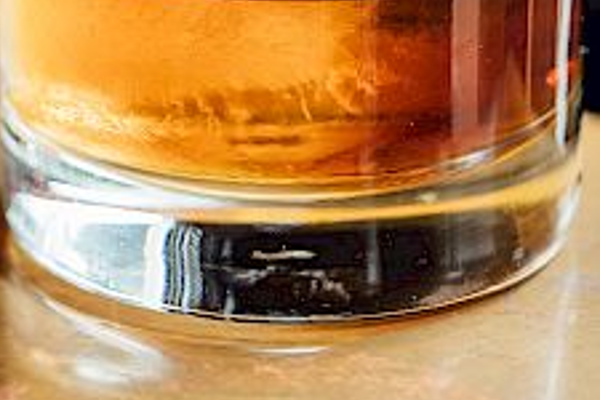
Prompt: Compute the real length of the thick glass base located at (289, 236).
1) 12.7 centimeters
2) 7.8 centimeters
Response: 2) 7.8 centimeters

